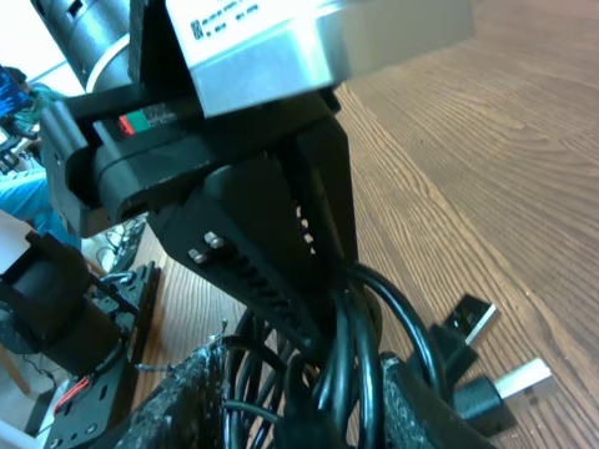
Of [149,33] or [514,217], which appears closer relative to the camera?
[149,33]

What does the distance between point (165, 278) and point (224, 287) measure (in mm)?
427

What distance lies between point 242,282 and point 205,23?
90mm

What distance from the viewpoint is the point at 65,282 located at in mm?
359

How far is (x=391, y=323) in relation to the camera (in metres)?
0.33

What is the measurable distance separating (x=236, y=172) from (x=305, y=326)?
52mm

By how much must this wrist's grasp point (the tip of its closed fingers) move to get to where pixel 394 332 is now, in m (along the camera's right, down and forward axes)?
(0.075, 0.052, 0.229)

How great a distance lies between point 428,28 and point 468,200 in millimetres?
367

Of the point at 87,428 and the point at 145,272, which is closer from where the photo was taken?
the point at 87,428

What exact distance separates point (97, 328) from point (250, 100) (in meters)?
0.40

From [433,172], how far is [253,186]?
38.8 cm

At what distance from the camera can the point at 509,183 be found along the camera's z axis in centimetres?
39.0

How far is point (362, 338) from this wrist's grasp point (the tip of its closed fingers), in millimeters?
21

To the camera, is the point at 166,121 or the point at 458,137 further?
the point at 458,137

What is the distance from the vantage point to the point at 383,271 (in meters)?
0.38

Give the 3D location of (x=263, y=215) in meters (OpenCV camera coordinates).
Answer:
(-0.010, -0.003, 0.110)

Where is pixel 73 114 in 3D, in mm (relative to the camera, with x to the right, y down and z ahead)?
(-51, -25, 91)

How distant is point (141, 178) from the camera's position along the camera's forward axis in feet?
0.30

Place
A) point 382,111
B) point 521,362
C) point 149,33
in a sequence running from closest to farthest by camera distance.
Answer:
point 149,33 < point 521,362 < point 382,111

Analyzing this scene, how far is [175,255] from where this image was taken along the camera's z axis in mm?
142

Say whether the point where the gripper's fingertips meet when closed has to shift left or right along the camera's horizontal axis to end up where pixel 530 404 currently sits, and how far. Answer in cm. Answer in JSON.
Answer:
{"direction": "right", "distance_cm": 14.0}

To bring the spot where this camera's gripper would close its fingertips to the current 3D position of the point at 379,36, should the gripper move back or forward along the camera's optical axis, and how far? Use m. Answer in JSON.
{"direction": "back", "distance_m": 0.039}

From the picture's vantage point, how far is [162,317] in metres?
0.48

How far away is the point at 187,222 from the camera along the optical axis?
11.9 cm

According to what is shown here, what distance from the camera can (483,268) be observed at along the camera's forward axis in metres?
0.33

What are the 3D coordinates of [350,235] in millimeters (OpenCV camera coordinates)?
(16, 3, 128)

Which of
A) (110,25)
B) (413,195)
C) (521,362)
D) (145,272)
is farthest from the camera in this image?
(145,272)
